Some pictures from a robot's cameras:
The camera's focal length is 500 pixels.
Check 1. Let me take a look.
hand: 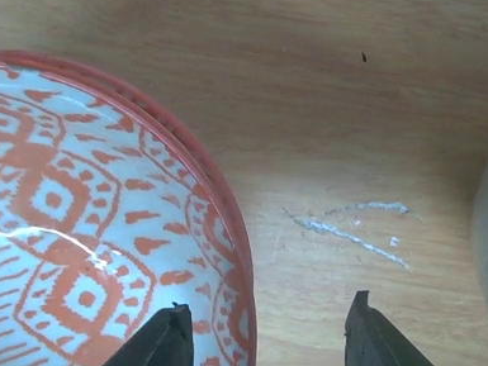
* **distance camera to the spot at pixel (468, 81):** 17.3 cm
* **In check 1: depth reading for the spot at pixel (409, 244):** 18.8 cm
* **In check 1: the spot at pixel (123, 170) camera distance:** 13.3 cm
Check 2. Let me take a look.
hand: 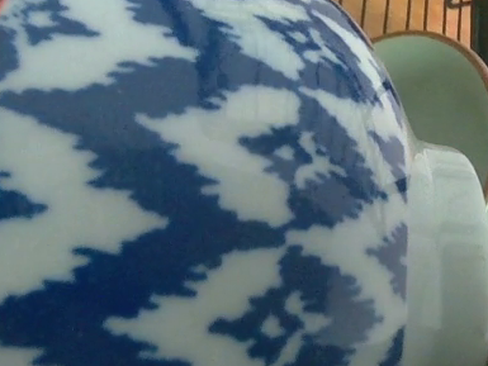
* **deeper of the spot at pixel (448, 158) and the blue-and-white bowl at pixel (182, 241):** The spot at pixel (448, 158)
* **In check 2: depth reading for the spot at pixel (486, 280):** 7.5 cm
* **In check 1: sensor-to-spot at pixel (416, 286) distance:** 19.2 cm
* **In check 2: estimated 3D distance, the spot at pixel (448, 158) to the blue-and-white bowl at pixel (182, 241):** 5.2 cm
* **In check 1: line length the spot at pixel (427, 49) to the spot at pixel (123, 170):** 11.3 cm
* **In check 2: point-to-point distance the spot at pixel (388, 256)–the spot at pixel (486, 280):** 2.4 cm
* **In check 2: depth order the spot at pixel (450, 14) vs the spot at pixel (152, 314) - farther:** The spot at pixel (450, 14)
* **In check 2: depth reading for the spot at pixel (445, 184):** 7.7 cm
